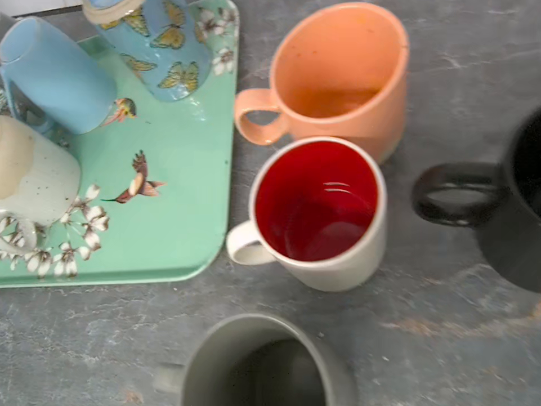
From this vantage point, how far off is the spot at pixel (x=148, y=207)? 14.8 inches
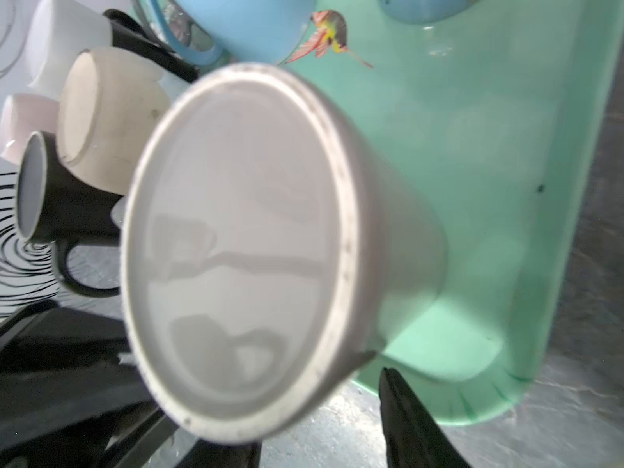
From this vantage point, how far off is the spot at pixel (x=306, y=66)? 7.6 inches
